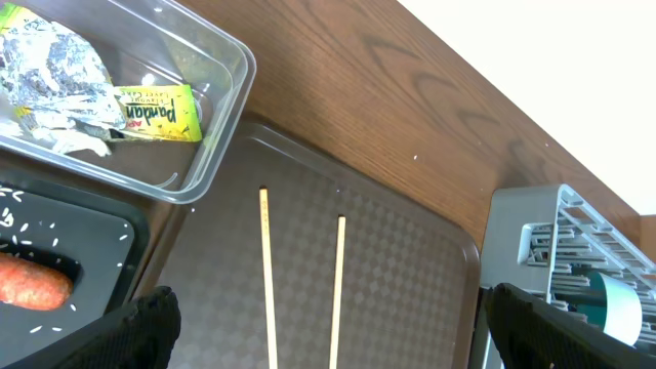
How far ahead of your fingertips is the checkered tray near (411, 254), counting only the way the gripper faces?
28.1 cm
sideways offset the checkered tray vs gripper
10.6 cm to the right
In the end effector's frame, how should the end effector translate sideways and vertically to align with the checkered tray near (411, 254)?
10.6 cm to the right, 20.3 cm down
